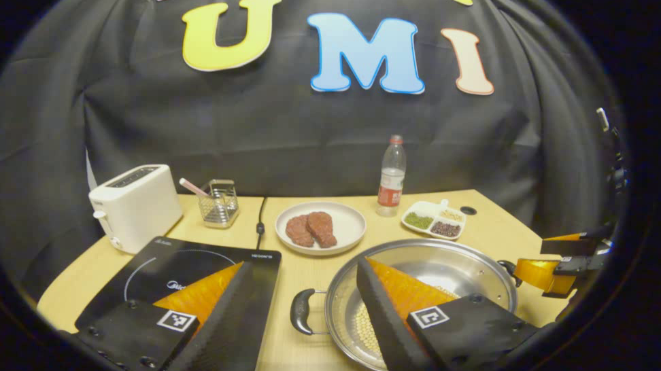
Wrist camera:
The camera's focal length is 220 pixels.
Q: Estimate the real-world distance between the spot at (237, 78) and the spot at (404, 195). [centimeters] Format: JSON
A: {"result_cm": 70}
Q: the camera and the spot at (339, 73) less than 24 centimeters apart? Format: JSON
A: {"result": false}
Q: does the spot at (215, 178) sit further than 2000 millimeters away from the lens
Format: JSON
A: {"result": false}
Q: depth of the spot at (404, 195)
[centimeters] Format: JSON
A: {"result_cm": 73}
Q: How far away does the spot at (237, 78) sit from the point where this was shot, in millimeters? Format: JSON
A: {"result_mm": 542}
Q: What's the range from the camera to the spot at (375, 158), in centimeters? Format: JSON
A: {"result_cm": 69}
